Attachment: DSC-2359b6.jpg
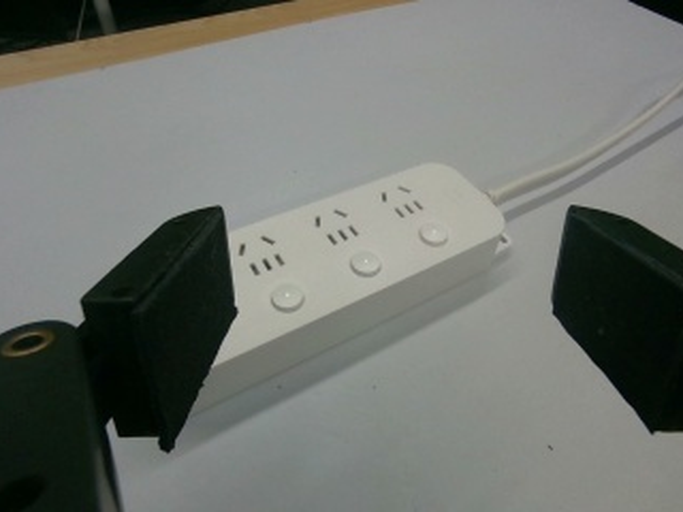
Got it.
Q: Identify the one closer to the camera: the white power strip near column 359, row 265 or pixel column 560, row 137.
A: The white power strip near column 359, row 265.
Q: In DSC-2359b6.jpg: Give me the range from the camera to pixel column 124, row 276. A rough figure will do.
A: 3 in.
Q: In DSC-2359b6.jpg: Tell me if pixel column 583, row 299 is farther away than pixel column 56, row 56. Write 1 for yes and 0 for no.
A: 0
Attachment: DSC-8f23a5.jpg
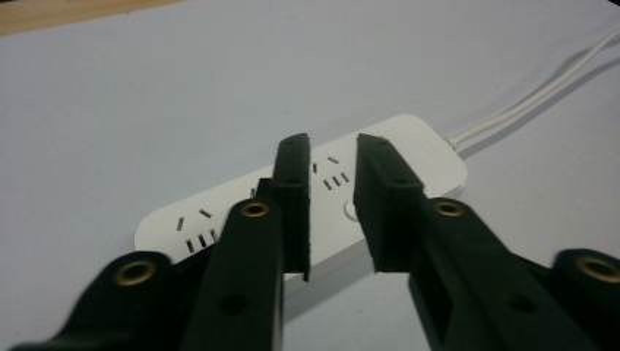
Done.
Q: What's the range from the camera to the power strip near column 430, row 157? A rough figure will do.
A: 8 in.
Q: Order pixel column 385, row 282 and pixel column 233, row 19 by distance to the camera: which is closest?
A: Pixel column 385, row 282.
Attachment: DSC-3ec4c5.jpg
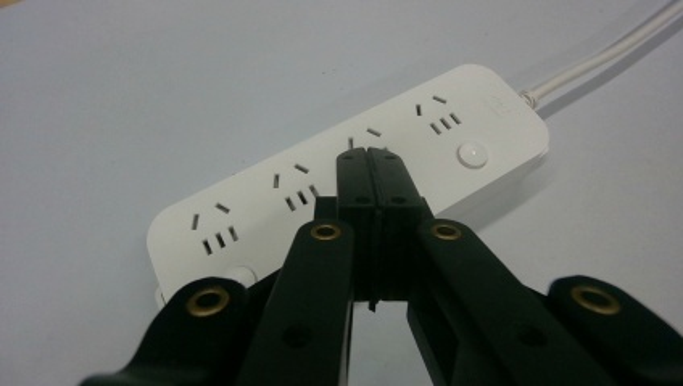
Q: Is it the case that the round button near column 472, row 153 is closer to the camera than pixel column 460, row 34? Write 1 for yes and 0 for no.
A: 1
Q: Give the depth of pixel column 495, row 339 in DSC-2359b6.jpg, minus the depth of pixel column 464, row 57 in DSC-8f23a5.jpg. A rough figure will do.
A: -4 in.
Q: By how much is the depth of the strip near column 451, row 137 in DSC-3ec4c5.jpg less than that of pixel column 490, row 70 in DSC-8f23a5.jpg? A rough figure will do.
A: 6 in.
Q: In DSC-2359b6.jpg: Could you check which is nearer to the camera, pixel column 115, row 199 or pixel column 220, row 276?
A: Pixel column 220, row 276.
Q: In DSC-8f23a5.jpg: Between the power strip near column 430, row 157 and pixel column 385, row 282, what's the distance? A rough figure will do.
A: 3 in.
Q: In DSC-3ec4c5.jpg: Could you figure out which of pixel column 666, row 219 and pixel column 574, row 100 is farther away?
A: Pixel column 574, row 100.
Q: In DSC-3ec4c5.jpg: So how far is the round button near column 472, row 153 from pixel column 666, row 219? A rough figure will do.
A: 5 in.
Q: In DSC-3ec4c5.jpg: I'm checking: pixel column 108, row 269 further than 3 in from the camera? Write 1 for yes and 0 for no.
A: 1
